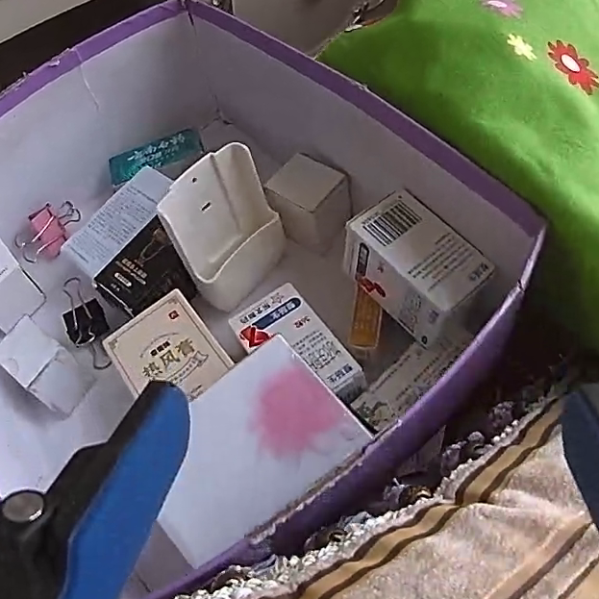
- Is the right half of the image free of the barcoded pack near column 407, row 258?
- No
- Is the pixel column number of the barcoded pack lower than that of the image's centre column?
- No
